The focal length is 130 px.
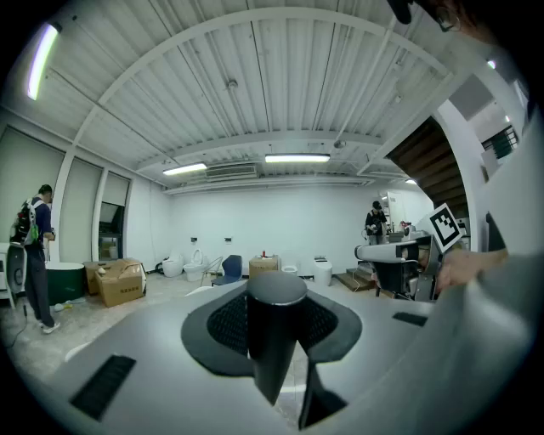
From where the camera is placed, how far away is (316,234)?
3.210 meters

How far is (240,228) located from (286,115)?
2.771 metres

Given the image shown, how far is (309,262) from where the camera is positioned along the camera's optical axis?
3135 mm

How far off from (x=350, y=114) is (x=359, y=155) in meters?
1.515

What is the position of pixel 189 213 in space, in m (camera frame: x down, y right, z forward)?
(-0.133, -2.447, 3.622)

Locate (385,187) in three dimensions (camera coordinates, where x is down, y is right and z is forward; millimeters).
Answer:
(-979, 3735, 3164)

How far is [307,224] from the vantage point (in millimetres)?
3266

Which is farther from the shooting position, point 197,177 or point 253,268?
point 197,177

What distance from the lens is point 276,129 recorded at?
1.885 meters

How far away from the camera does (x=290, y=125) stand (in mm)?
1784

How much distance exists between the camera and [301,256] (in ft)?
10.433

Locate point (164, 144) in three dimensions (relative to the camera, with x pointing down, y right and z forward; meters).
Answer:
(-1.462, -2.069, 1.913)

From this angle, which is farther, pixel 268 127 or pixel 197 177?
pixel 197 177

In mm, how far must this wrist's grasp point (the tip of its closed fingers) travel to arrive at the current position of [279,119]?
2220

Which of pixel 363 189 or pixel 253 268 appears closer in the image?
pixel 253 268

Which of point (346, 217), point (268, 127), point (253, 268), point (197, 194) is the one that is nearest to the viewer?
point (268, 127)

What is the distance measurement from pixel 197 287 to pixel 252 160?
303.0cm

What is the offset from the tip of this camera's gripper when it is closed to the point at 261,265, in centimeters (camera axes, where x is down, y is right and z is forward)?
(90.5, -14.7, 235.5)

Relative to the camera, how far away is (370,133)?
1677 millimetres

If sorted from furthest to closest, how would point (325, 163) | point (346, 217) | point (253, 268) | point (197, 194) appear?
point (197, 194) → point (346, 217) → point (325, 163) → point (253, 268)

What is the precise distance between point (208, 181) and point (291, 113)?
8.699ft

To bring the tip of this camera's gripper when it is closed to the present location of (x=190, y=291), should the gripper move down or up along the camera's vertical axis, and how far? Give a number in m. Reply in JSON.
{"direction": "down", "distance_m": 1.466}

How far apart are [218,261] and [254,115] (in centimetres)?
348.5

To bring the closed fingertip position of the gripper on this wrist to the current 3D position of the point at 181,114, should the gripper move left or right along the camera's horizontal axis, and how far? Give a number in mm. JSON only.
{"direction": "left", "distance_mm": 1290}

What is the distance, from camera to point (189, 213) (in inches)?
142.72

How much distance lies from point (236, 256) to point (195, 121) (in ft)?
7.978

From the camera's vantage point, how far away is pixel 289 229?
3.293 meters
